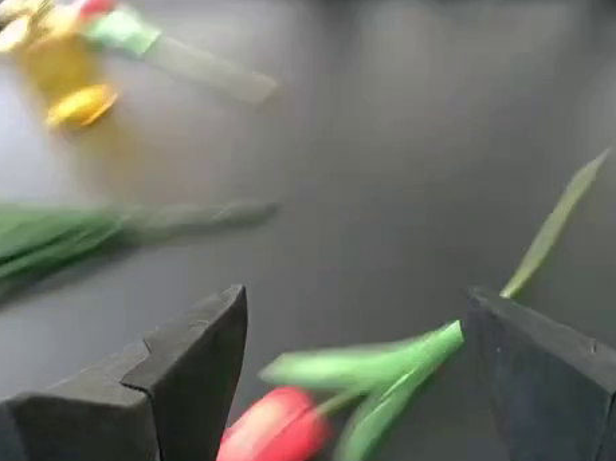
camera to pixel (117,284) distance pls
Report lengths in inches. 11.0 inches.
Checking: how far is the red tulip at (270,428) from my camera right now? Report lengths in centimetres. I'd say 19.3 centimetres.
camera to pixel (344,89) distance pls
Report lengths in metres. It's 0.411 metres away.
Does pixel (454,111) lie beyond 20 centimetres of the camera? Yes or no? yes
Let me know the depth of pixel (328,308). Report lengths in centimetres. Close to 26.0 centimetres.
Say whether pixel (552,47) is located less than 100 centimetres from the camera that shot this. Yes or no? yes
